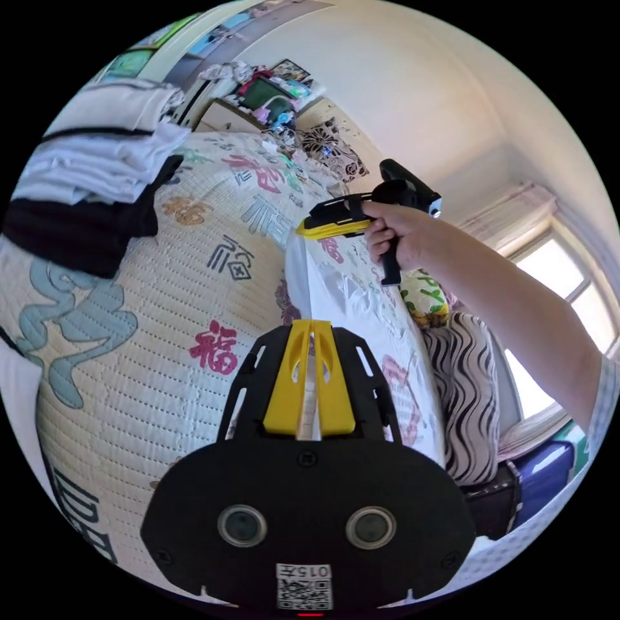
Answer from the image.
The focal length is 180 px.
**How far is the spot at pixel (423, 286) from me, looking through this camera? Round it.**
119 cm.

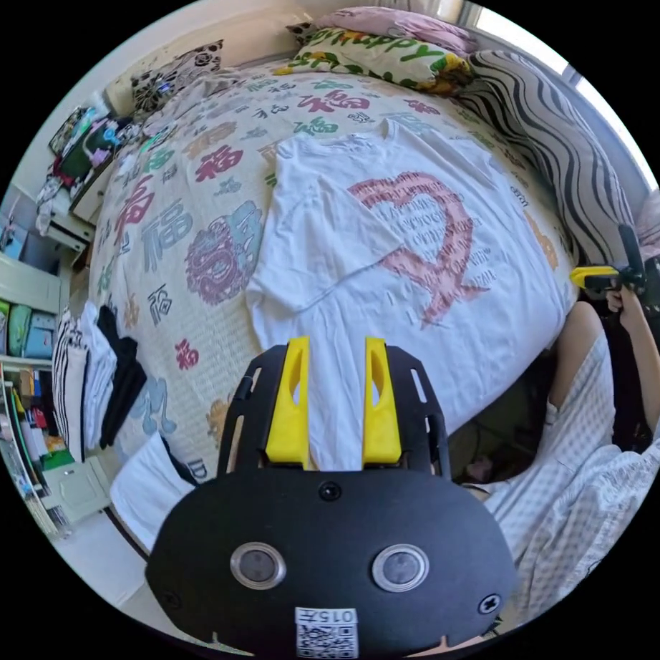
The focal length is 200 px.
**How far is the spot at pixel (326, 155) from me, looking through this camera? Round it.**
35 cm.

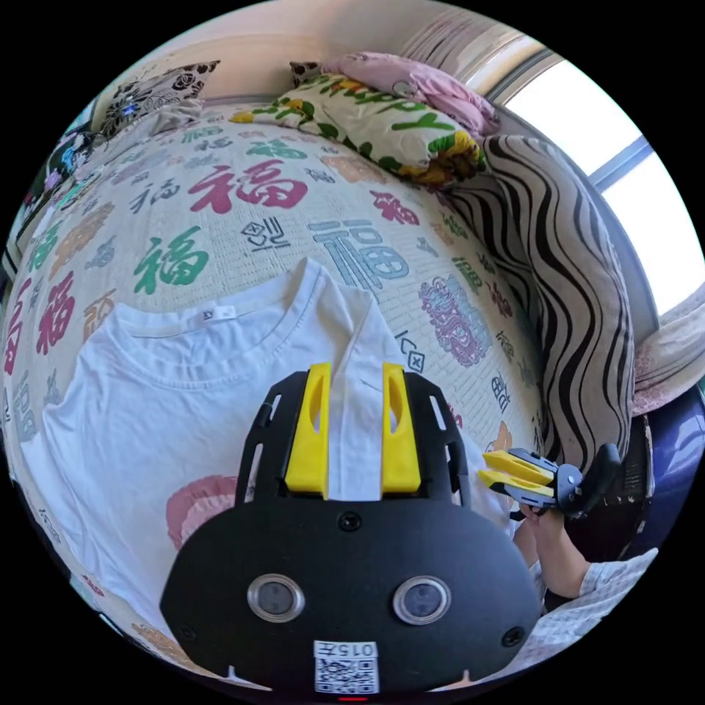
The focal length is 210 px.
**How far is the spot at pixel (374, 431) from me, looking through this camera? Round it.**
23 cm.

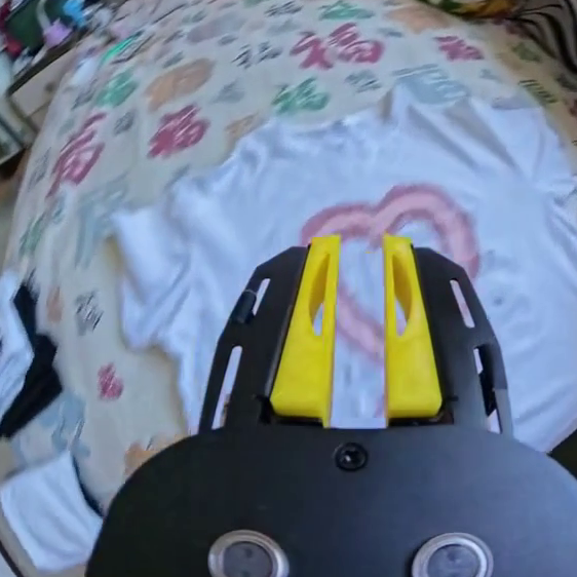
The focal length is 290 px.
**How far is the spot at pixel (182, 370) from me, looking through this camera? Round it.**
41 cm.

